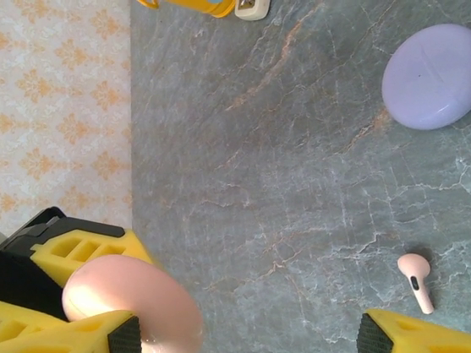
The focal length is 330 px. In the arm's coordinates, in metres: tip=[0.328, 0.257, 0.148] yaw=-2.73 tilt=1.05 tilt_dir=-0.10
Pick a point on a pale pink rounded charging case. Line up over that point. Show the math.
Pale pink rounded charging case: at (112, 282)
Going straight down, the gripper lands at: (466, 267)
Error right in the picture ≈ -0.023 m
Error up in the picture ≈ 0.011 m (measured in the arm's xy plane; from this camera angle, the point appears below the landing spot)
Picture right, in the arm's axes = (cos(yaw), sin(yaw)) = (cos(-2.73), sin(-2.73)) = (-0.916, -0.400)
Picture up, in the arm's axes = (-sin(yaw), cos(yaw)) = (0.400, -0.916)
Move = error right × picture right + error up × picture up = -0.023 × (-0.916, -0.400) + 0.011 × (0.400, -0.916) = (0.025, -0.001) m
Target = tip + move = (0.328, 0.257) + (0.025, -0.001) = (0.353, 0.256) m
Distance to move = √(0.025² + (-0.001)²) = 0.025 m
Lined up to begin with (within 0.02 m)? 0.025 ≥ 0.02, so no
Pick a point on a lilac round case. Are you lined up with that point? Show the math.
Lilac round case: at (435, 78)
Going straight down, the gripper lands at: (466, 267)
Error right in the picture ≈ -0.003 m
Error up in the picture ≈ 0.091 m
Picture right, in the arm's axes = (cos(yaw), sin(yaw)) = (cos(-2.73), sin(-2.73)) = (-0.916, -0.400)
Picture up, in the arm's axes = (-sin(yaw), cos(yaw)) = (0.400, -0.916)
Move = error right × picture right + error up × picture up = -0.003 × (-0.916, -0.400) + 0.091 × (0.400, -0.916) = (0.039, -0.082) m
Target = tip + move = (0.328, 0.257) + (0.039, -0.082) = (0.367, 0.175) m
Distance to move = √(0.039² + (-0.082)²) = 0.091 m
Lined up (within 0.02 m)? 0.091 ≥ 0.02, so no
